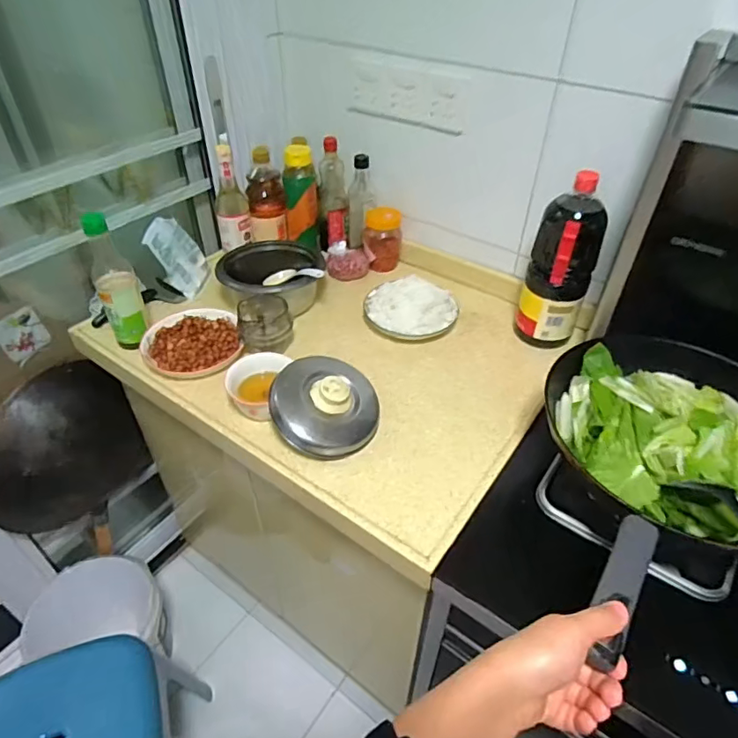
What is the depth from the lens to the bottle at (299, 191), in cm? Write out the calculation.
Opposite edges: (297, 143), (306, 247)
Actual size across the line of sight ~ 21.7 cm
Size in pixels = sqrt((306 - 297)**2 + (247 - 143)**2) = 104 px
Focal length ~ 520 px
Depth = focal length * actual size / size in pixels = 520 * 21.7 / 104 = 108.5 cm
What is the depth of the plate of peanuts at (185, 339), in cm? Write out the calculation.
Opposite edges: (139, 344), (243, 344)
Actual size across the line of sight ~ 18.4 cm
Size in pixels = 243 - 139 = 104 px
Depth = focal length * actual size / size in pixels = 520 * 18.4 / 104 = 92.0 cm
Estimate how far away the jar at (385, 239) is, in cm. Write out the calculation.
Opposite edges: (383, 206), (381, 273)
Actual size across the line of sight ~ 14.1 cm
Size in pixels = sqrt((383 - 381)**2 + (273 - 206)**2) = 67 px
Depth = focal length * actual size / size in pixels = 520 * 14.1 / 67 = 109.4 cm
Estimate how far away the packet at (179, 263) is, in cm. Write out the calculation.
Opposite edges: (148, 226), (202, 287)
Actual size across the line of sight ~ 16.0 cm
Size in pixels = sqrt((202 - 148)**2 + (287 - 226)**2) = 81 px
Depth = focal length * actual size / size in pixels = 520 * 16.0 / 81 = 102.7 cm
